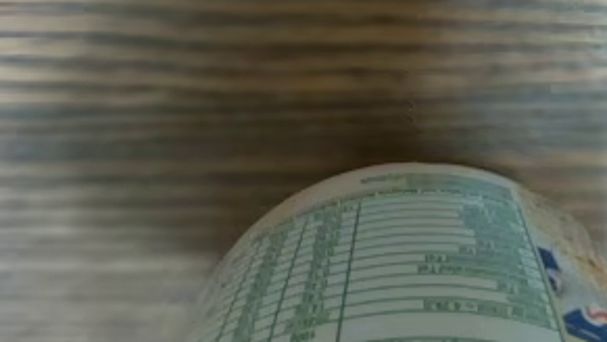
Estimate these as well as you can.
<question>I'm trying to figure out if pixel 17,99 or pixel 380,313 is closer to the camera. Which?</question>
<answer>pixel 380,313</answer>
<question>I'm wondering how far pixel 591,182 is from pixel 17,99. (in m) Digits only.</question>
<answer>0.090</answer>
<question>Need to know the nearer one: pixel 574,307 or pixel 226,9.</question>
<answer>pixel 574,307</answer>
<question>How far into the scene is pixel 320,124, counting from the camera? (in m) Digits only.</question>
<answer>0.105</answer>
